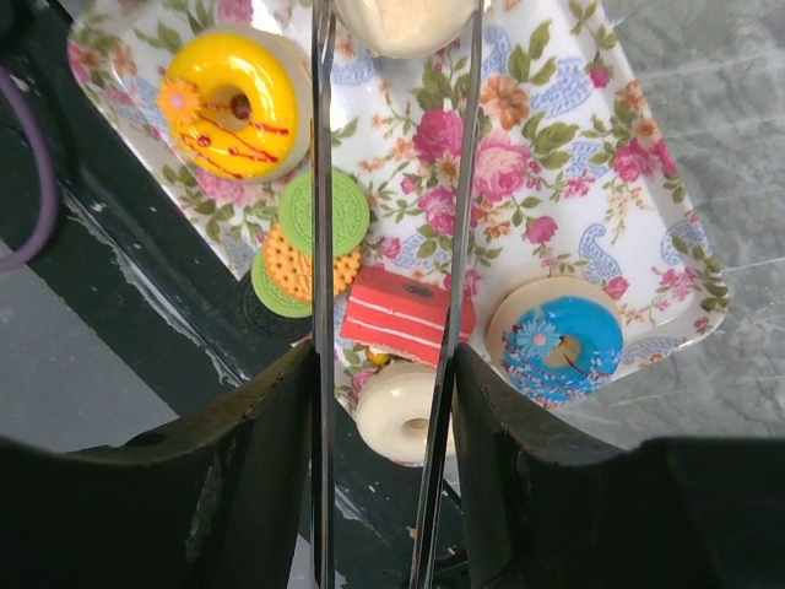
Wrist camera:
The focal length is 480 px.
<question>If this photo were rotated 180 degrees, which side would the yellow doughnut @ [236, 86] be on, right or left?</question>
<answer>right</answer>
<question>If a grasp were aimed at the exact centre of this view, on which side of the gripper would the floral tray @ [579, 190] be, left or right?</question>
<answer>right</answer>
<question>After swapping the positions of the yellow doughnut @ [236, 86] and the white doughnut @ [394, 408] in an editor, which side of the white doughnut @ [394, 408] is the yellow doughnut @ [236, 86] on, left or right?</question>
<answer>right</answer>
